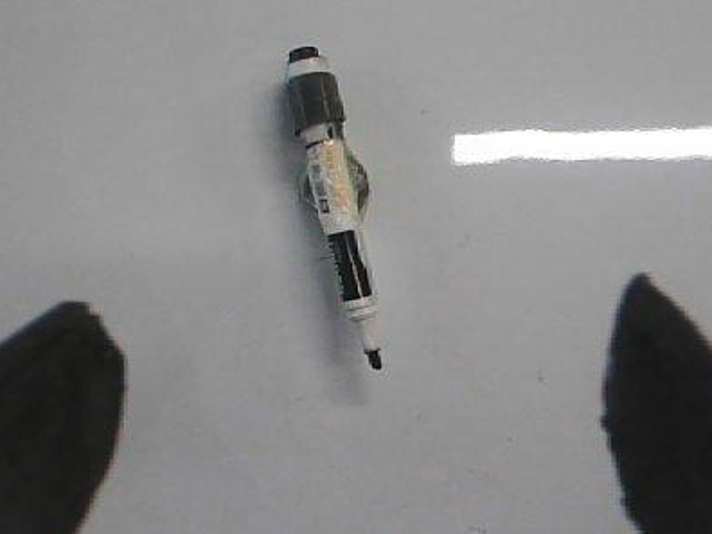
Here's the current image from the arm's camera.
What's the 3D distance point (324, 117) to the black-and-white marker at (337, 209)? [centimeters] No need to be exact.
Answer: 4
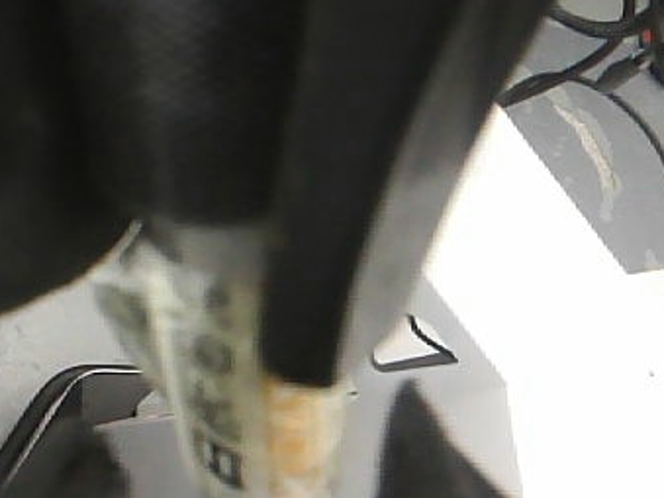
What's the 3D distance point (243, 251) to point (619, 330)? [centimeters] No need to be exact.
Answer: 50
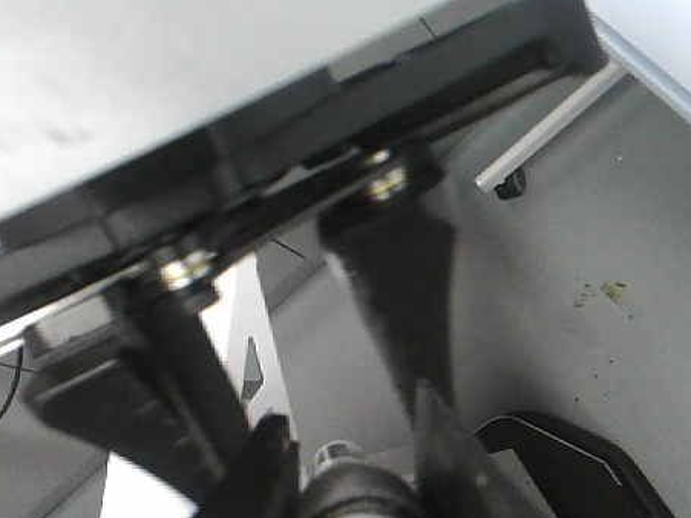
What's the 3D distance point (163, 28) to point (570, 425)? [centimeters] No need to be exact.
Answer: 105
